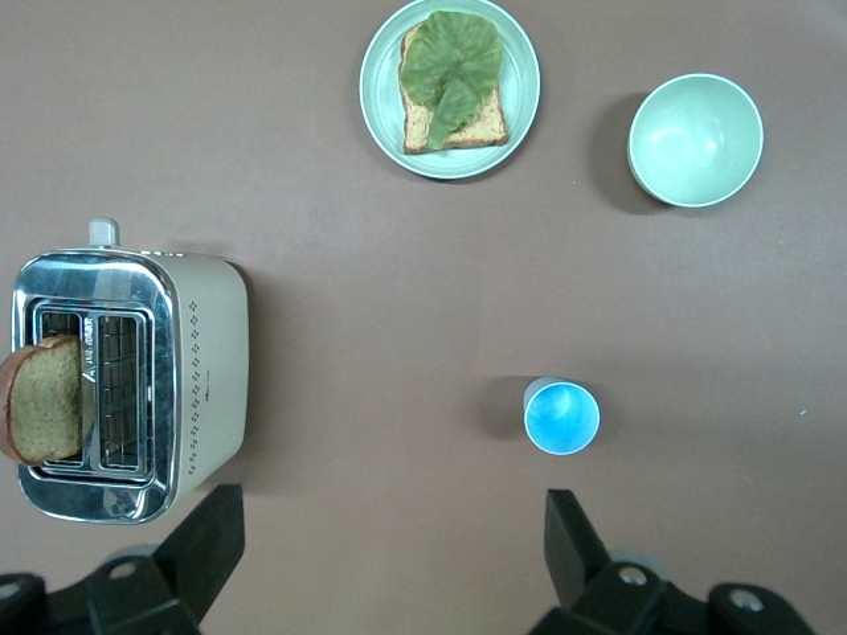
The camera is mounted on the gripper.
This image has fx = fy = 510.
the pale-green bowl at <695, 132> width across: 5.3 inches.
